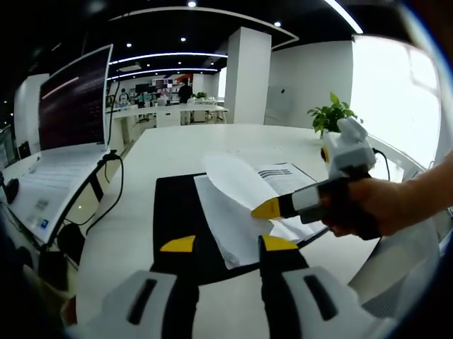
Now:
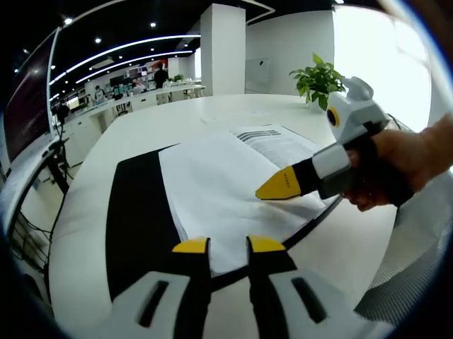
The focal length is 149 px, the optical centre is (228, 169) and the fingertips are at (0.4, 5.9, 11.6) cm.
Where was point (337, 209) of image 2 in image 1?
[323, 236]
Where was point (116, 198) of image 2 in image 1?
[159, 209]
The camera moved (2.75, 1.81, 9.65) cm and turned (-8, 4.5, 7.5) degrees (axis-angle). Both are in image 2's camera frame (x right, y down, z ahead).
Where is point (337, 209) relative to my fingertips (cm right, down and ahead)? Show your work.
Same point in image 1: (323, 236)
Lens distortion: too large to triangulate
Estimated depth ≈ 18.1 cm
Right of the camera ≈ 17.3 cm
Down from the camera ≈ 6.3 cm
From the fingertips = (right, down, depth) - fingertips = (17.3, 6.3, 18.1) - (0.4, 5.9, 11.6) = (16.9, 0.4, 6.5) cm
Between the fingers? no
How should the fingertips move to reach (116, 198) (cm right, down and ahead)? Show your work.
Same point in image 1: (159, 209)
Lens distortion: too large to triangulate
Estimated depth ≈ 20.2 cm
Right of the camera ≈ -19.4 cm
Down from the camera ≈ 5.1 cm
From the fingertips = (right, down, depth) - fingertips = (-19.4, 5.1, 20.2) - (0.4, 5.9, 11.6) = (-19.8, -0.8, 8.6) cm
Between the fingers? no
